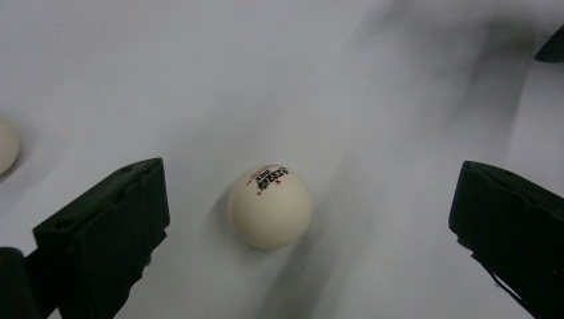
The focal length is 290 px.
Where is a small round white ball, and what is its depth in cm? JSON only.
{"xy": [269, 206], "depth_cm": 12.0}
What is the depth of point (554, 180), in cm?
18.5
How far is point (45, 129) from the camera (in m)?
0.164
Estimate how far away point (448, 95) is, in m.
0.207
